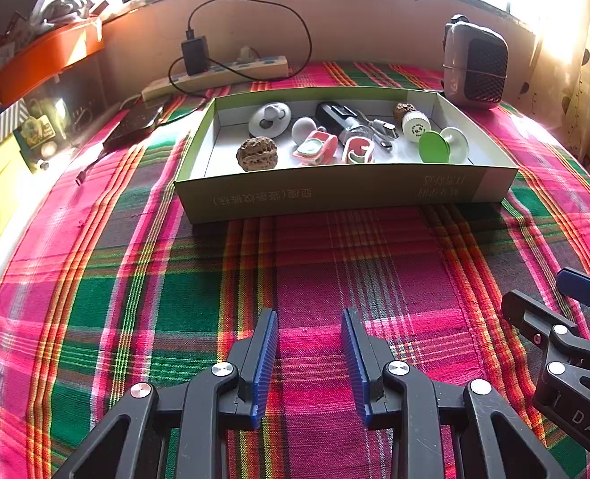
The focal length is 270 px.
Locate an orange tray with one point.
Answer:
(41, 60)

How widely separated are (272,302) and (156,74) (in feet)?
1.85

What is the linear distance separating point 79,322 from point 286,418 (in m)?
0.14

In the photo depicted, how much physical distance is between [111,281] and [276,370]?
12.1 centimetres

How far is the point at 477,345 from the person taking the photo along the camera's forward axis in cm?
10.9

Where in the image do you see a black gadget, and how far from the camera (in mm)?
(338, 116), 222 mm

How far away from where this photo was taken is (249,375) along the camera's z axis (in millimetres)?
75

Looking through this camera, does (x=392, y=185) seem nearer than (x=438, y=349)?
No

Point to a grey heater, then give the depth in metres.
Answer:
[476,65], 0.254 metres

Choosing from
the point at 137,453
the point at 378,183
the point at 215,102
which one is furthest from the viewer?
the point at 215,102

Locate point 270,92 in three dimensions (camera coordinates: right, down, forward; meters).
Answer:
(-0.026, -0.145, 0.242)

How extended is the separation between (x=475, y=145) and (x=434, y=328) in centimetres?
18.0

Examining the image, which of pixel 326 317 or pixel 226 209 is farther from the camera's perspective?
pixel 226 209

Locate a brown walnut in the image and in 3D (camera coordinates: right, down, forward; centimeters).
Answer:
(257, 154), at (-2.6, -5.9, 18.3)

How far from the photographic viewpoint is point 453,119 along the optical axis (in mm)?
225

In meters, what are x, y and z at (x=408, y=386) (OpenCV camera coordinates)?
(0.032, 0.042, 0.066)

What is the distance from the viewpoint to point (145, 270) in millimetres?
153

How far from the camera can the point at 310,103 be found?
0.830ft

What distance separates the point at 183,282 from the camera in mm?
146

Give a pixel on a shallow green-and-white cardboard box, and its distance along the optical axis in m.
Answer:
(335, 194), 0.162 m

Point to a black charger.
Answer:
(194, 55)

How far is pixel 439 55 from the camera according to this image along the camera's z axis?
1.481 feet

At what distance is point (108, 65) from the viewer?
15.48 inches
